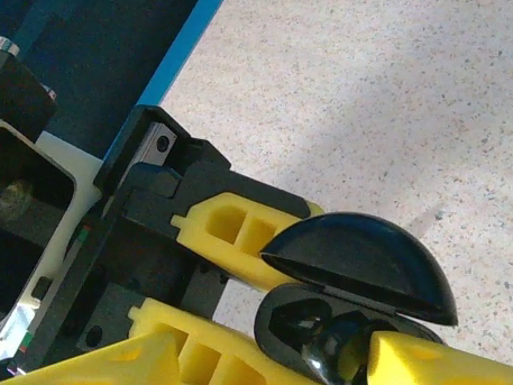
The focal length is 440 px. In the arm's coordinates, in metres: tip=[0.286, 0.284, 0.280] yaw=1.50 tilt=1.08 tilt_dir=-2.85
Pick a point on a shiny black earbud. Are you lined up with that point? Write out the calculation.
Shiny black earbud: pixel (329, 356)
Spot straight below the gripper: (300, 359)
Error right in the image ≈ 0.011 m
Error up in the image ≈ -0.001 m
Image right, in the arm's axes = (cos(yaw), sin(yaw)) = (cos(1.50), sin(1.50)) = (0.071, 0.997)
Image up, in the arm's axes = (-sin(yaw), cos(yaw)) = (-0.997, 0.071)
Move = error right × image right + error up × image up = 0.011 × (0.071, 0.997) + (-0.001) × (-0.997, 0.071) = (0.002, 0.011) m
New position = tip + move = (0.286, 0.284) + (0.002, 0.011) = (0.288, 0.295) m
Length of the move = √(0.002² + 0.011²) = 0.011 m
Lined up (within 0.02 m)? 0.011 < 0.02, so yes
